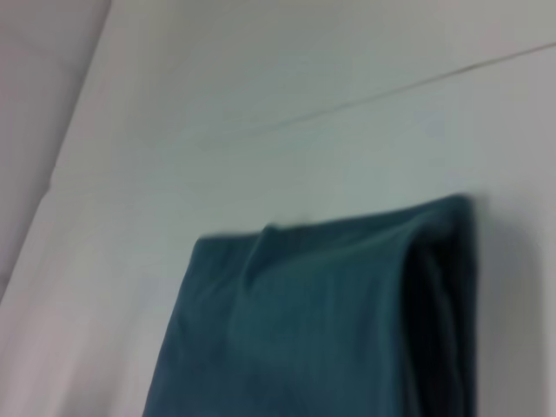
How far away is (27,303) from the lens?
0.72m

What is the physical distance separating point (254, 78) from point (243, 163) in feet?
0.35

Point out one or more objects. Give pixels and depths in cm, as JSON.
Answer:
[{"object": "shirt", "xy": [304, 322], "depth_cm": 37.0}]

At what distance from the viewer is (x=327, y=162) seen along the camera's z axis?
1.424 feet

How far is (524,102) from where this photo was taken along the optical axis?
33.8cm

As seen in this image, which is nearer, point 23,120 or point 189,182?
point 189,182

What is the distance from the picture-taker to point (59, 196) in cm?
79.3

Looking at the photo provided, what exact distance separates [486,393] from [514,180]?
0.413 feet

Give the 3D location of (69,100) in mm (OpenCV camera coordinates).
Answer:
(-373, -194, 927)

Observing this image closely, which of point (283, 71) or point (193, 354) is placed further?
point (283, 71)

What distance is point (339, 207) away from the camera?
406 millimetres

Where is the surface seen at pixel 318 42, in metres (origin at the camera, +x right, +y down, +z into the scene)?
(0.034, -0.164, 0.511)

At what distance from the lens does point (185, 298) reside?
0.48 meters

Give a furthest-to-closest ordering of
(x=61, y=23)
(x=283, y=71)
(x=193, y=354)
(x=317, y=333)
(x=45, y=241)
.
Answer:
1. (x=61, y=23)
2. (x=45, y=241)
3. (x=283, y=71)
4. (x=193, y=354)
5. (x=317, y=333)

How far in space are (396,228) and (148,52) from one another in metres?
0.57

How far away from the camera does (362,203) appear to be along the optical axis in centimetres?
39.1

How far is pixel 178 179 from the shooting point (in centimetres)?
58.2

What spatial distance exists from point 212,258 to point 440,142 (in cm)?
22.5
